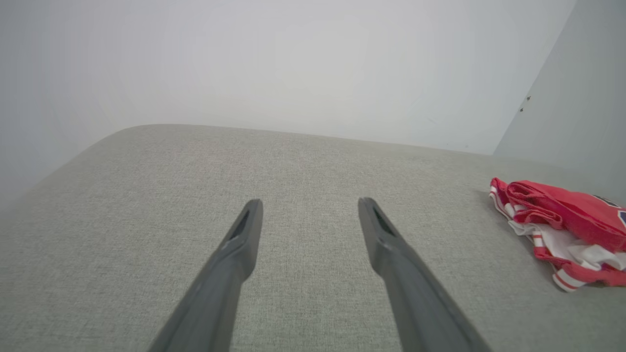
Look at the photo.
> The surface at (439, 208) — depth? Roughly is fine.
0.32 m
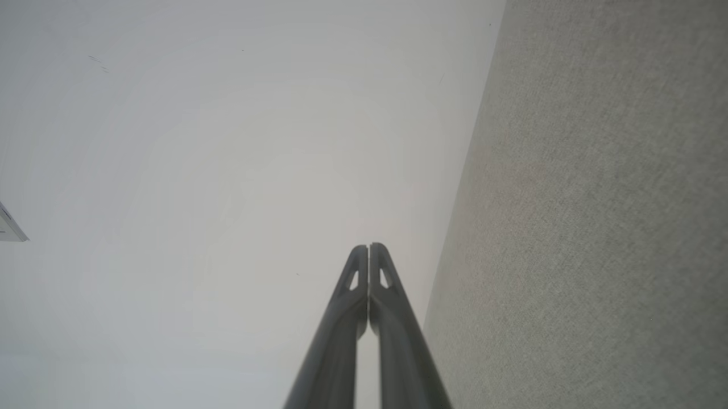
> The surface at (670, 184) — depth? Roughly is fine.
0.12 m
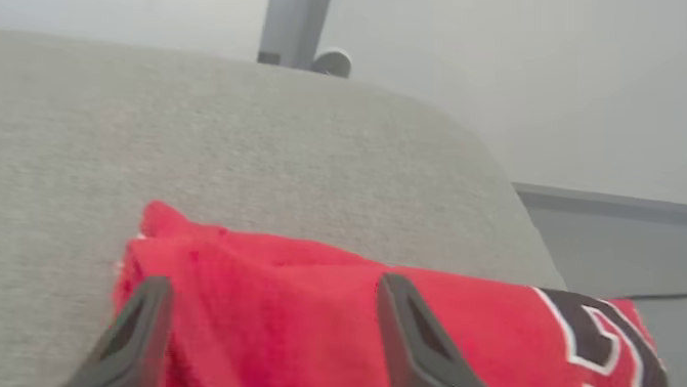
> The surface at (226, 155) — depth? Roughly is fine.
0.28 m
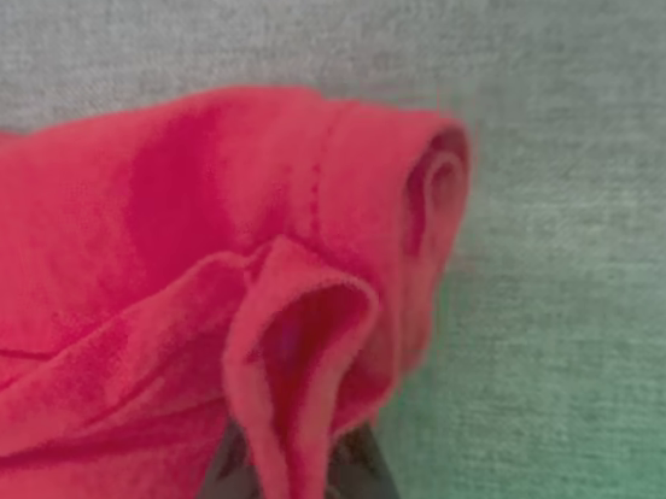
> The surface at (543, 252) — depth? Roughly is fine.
0.09 m
